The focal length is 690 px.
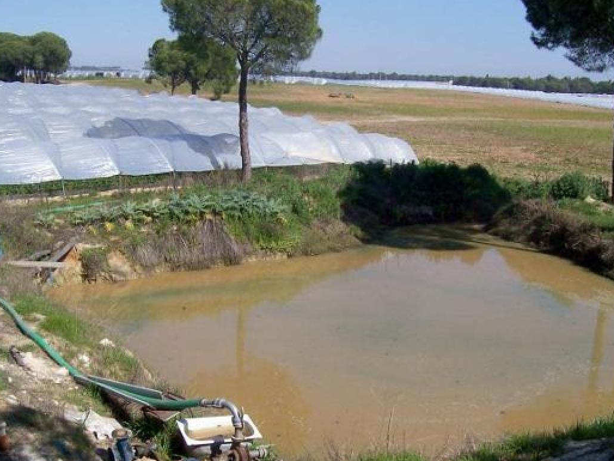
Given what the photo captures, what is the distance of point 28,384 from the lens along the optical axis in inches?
255

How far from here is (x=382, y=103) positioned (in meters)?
71.6

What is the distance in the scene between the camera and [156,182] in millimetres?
17112

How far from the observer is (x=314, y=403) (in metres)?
8.52

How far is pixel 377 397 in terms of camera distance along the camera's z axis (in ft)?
28.6

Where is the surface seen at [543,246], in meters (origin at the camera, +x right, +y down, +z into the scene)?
(5.75, 0.40, 16.74)

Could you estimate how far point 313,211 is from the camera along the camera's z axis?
16578mm

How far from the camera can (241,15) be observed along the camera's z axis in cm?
1629

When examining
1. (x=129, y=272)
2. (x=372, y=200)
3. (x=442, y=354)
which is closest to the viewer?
(x=442, y=354)

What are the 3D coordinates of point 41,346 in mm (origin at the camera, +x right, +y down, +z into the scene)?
(-2799, 1220, 7271)

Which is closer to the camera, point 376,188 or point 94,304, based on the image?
point 94,304

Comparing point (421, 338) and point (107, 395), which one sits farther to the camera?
point (421, 338)

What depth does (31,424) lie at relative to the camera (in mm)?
5644

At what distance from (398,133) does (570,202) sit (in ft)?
82.2

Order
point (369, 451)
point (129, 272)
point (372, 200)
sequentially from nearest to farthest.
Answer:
point (369, 451) → point (129, 272) → point (372, 200)

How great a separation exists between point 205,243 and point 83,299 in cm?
296

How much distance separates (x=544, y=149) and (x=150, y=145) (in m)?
24.0

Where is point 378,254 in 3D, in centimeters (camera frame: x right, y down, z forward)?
(168, 57, 1607)

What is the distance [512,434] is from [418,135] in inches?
1378

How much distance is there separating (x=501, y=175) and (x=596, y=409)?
55.2 feet

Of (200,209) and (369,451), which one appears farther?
(200,209)

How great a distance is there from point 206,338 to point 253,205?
5.00m

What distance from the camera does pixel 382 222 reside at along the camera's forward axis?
18397 millimetres
